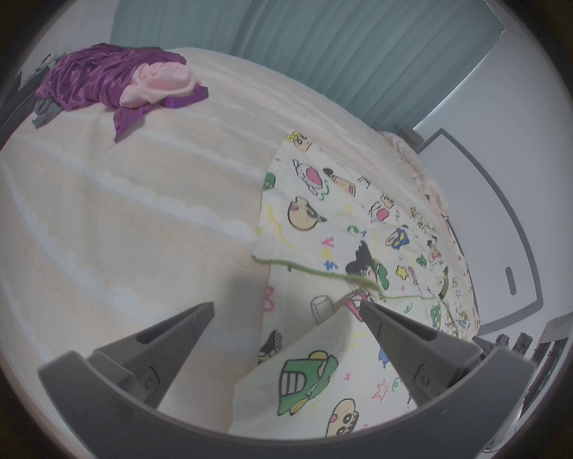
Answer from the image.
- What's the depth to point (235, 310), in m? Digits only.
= 0.092
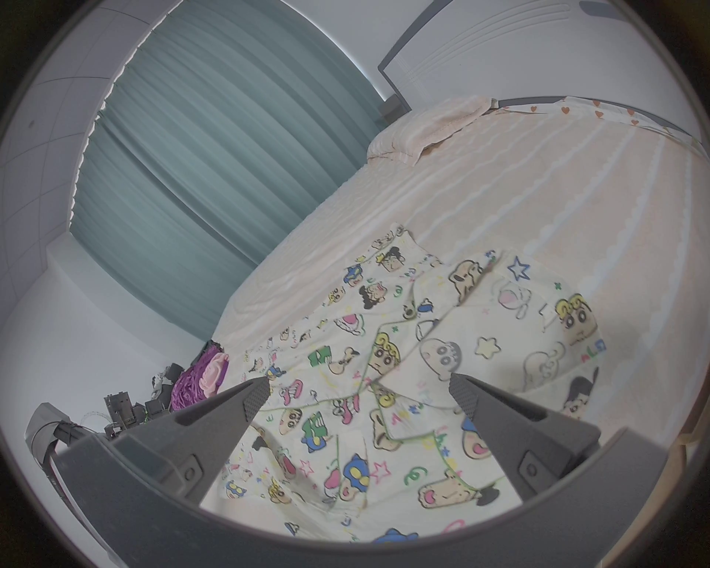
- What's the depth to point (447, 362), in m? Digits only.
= 0.171
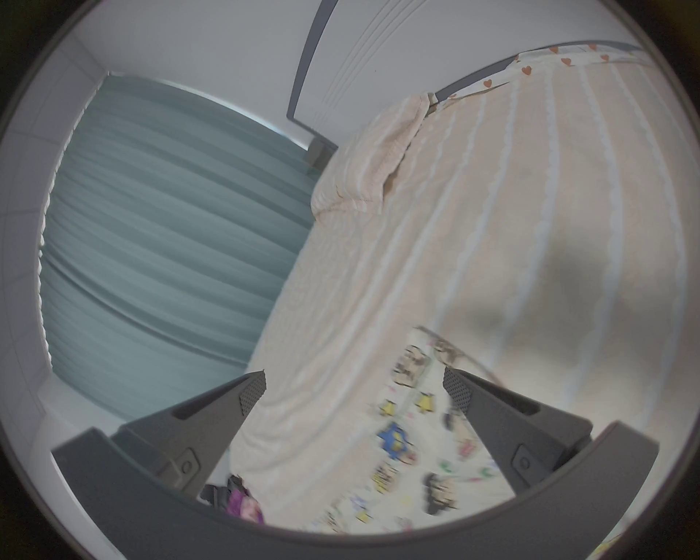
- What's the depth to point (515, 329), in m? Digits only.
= 0.131
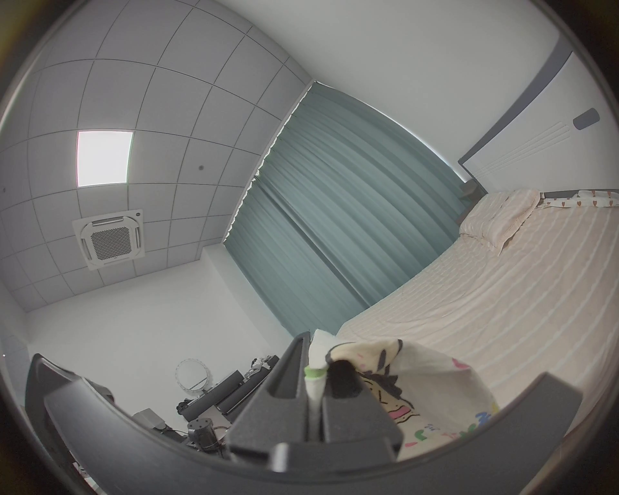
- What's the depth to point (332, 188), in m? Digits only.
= 1.930
